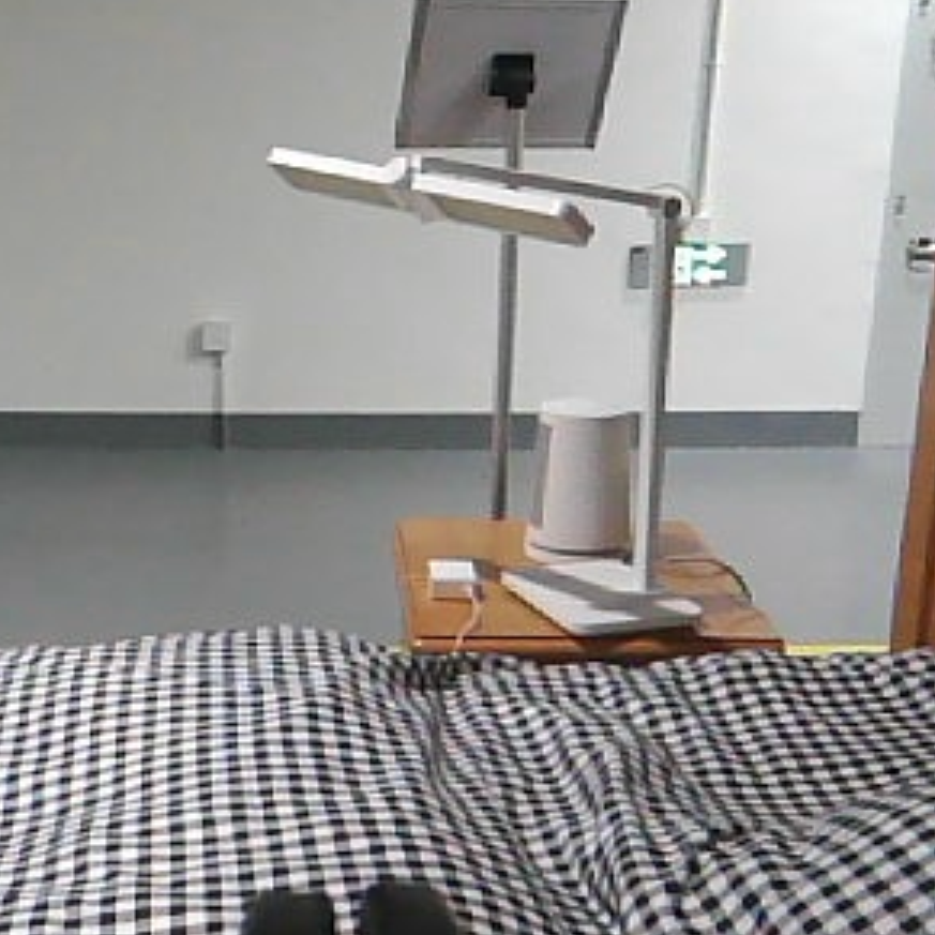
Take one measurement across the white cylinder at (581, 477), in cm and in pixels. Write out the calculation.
Actual size ≈ 18.7 cm
Edge pixels: (579, 555), (583, 401)
Size in pixels = √((583 − 579)² + (555 − 401)²) = 154 px
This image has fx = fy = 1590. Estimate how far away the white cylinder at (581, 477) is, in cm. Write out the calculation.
Depth = focal length × actual size ÷ size in pixels = 1590 × 18.7 ÷ 154 = 193.1 cm
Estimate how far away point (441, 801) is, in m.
1.103
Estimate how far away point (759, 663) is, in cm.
149.3
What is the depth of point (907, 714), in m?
1.373
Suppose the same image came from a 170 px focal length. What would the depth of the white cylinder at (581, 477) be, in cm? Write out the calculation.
Depth = focal length × actual size ÷ size in pixels = 170 × 18.7 ÷ 154 = 20.6 cm
